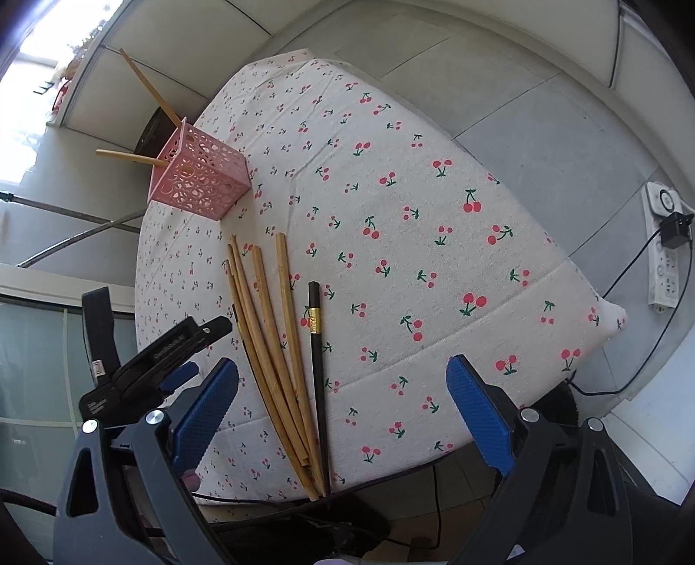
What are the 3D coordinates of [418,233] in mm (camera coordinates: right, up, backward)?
(51, 36, -175)

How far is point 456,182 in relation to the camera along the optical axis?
0.163 metres

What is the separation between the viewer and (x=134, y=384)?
5.03 inches

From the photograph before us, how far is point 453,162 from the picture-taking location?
0.541 feet

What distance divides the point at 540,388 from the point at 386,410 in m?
0.104

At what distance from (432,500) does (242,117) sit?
2.307 feet

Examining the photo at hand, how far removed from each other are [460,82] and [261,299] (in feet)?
1.962

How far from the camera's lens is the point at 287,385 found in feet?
0.696

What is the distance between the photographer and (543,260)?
12.9 centimetres

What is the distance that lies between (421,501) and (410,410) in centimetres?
37.5

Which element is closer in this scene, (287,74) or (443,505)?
(287,74)

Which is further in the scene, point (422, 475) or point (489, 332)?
point (422, 475)

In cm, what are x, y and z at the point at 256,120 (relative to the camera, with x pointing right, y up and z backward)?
(-11.8, 22.9, -30.3)

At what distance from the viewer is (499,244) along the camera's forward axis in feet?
0.476

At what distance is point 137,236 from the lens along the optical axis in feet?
2.388

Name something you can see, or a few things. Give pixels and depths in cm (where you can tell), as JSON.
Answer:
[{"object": "black chopstick", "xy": [316, 348], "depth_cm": 20.1}, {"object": "bamboo chopsticks", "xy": [269, 330], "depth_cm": 22.6}, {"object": "pink holder", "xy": [200, 178], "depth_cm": 23.5}, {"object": "white power strip", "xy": [662, 252]}]

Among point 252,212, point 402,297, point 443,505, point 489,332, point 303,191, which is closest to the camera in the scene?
point 489,332

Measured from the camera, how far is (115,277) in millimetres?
594
